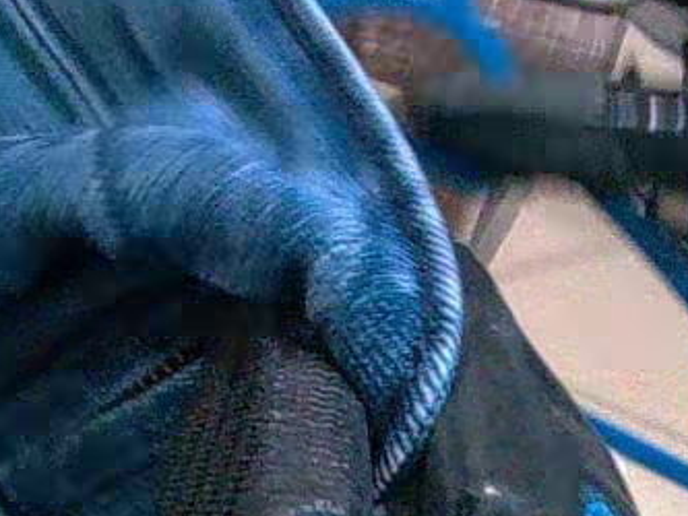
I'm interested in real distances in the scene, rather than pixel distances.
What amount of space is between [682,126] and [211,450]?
0.163 metres

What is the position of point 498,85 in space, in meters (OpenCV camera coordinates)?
(0.038, -0.042, 0.204)

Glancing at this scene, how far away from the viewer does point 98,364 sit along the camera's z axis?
0.323 feet

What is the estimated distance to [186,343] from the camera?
3.59 inches

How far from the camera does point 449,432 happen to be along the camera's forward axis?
0.219 ft

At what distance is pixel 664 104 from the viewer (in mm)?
198

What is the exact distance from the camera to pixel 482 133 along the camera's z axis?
0.206 metres

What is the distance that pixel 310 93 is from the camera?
0.300 feet

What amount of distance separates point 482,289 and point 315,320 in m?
0.017

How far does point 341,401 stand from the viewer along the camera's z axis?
0.067m

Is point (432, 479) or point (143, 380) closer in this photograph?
point (432, 479)

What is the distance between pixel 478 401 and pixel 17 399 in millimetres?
64

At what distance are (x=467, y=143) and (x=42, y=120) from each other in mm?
120

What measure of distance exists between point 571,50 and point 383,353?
794 mm

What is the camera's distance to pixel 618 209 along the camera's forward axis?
221 millimetres

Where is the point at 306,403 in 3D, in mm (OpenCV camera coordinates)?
(-3, 11, 66)

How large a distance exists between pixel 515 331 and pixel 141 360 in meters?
0.043

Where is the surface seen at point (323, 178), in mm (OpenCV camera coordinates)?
(-2, -8, 83)

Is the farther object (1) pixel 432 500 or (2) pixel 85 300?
(2) pixel 85 300

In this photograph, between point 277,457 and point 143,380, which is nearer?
point 277,457

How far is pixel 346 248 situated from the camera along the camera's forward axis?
7.1cm
